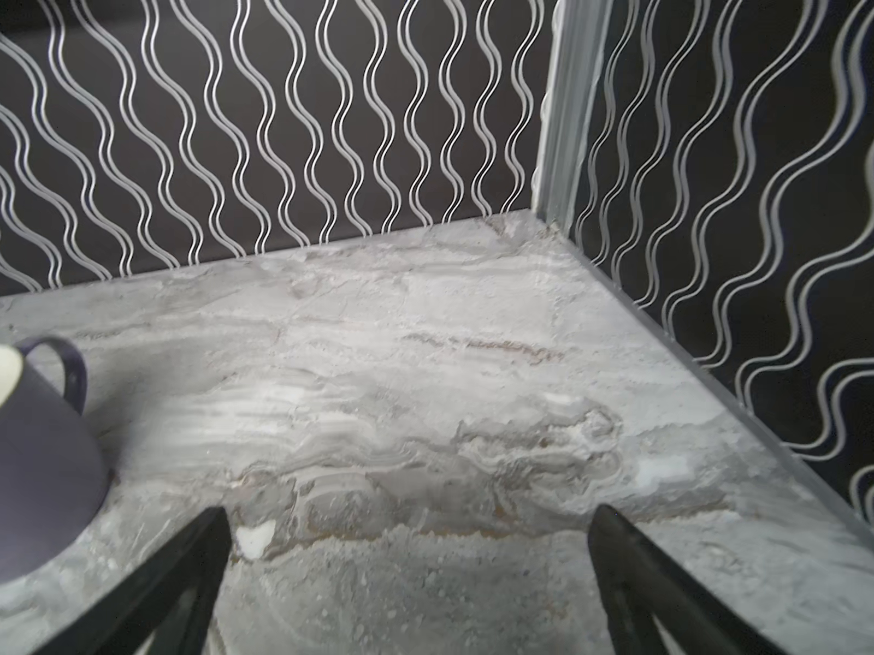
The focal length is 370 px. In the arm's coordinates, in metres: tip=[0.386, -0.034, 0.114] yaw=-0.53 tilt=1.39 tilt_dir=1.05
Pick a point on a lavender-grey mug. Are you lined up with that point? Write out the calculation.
Lavender-grey mug: at (5, 476)
Going straight down, the gripper lands at: (423, 648)
Gap right in the image ≈ -0.187 m
Gap up in the image ≈ 0.049 m
Image right, in the arm's axes = (cos(yaw), sin(yaw)) = (cos(-0.53), sin(-0.53)) = (0.863, -0.506)
Image up, in the arm's axes = (-sin(yaw), cos(yaw)) = (0.506, 0.863)
Move = gap right × image right + gap up × image up = -0.187 × (0.863, -0.506) + 0.049 × (0.506, 0.863) = (-0.137, 0.137) m
Target = tip + move = (0.386, -0.034) + (-0.137, 0.137) = (0.249, 0.103) m
Length of the move = √((-0.137)² + 0.137²) = 0.194 m
Lined up (within 0.02 m)? 0.194 ≥ 0.02, so no
